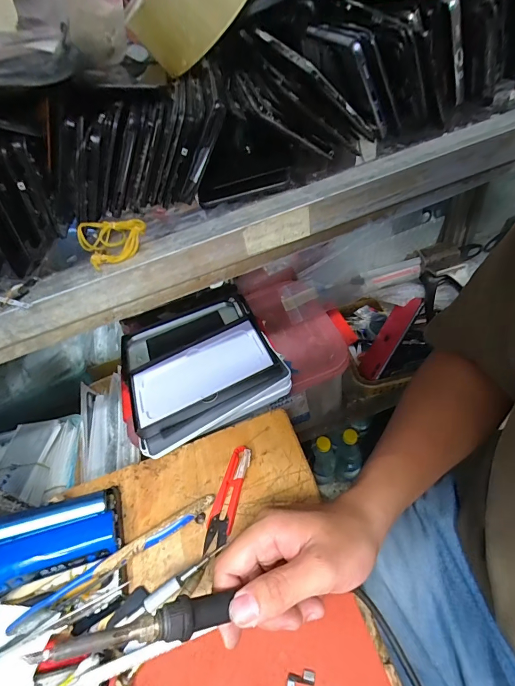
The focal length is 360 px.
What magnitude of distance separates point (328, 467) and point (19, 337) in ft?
2.42

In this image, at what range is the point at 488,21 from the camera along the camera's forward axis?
0.799 ft

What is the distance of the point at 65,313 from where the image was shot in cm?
25.1

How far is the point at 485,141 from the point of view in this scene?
0.25m

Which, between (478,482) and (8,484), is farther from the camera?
(8,484)

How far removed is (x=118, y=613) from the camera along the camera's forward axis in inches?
12.12

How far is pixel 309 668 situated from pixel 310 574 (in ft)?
0.30

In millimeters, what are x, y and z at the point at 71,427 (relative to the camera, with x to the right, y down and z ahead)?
(-298, 136, 569)

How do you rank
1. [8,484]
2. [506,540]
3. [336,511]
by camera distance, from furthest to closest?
[8,484]
[506,540]
[336,511]

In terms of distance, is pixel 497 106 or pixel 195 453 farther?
pixel 195 453

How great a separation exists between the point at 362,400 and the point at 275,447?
26.2 cm

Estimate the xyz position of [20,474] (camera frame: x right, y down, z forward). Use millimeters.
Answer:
(-335, 185, 503)

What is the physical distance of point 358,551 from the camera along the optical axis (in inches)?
9.61

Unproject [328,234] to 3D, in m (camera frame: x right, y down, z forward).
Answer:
(0.054, -0.083, 0.270)

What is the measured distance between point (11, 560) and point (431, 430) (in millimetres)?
380

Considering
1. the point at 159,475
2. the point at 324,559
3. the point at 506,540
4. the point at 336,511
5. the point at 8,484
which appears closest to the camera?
the point at 324,559

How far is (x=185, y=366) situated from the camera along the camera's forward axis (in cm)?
44.8

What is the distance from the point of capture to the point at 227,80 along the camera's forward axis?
30.5cm

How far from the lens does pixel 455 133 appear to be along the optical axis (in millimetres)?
259

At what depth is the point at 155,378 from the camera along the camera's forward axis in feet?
1.47

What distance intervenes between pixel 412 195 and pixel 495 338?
0.13 m

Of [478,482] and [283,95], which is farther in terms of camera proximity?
[478,482]

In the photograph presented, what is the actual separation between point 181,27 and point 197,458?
0.39 metres
